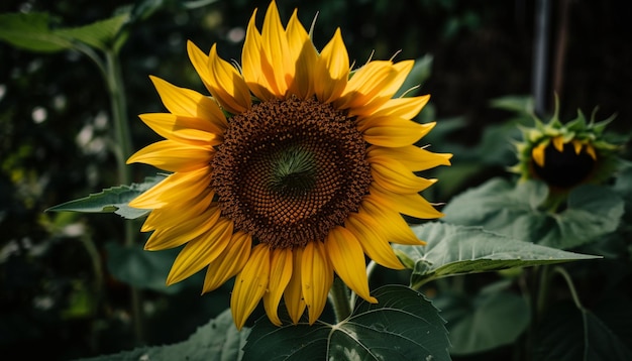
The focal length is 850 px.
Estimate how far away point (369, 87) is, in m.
0.554
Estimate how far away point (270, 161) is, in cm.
61.6
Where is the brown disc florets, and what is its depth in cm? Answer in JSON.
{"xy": [290, 171], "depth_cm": 60.3}
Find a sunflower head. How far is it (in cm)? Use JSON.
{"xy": [566, 152], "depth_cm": 73.4}
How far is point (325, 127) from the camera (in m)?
0.585
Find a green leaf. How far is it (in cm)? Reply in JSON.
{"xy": [471, 252], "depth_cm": 58.3}
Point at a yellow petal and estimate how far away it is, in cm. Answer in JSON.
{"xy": [301, 58], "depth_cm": 54.0}
